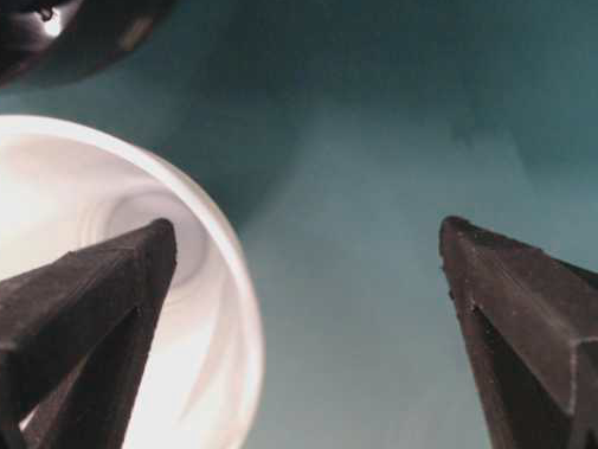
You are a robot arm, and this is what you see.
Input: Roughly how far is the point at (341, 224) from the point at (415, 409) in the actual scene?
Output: 57 millimeters
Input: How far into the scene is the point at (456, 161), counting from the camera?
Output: 200 millimeters
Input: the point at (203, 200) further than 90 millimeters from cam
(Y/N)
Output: Y
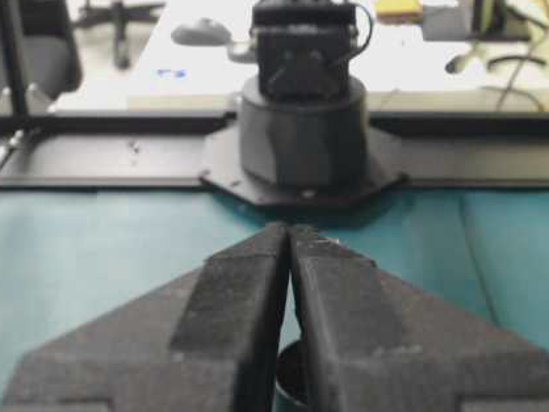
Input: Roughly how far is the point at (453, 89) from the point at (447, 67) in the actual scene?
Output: 73 millimeters
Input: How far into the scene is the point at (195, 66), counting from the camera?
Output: 1105 millimeters
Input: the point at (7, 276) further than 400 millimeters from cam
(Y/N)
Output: Y
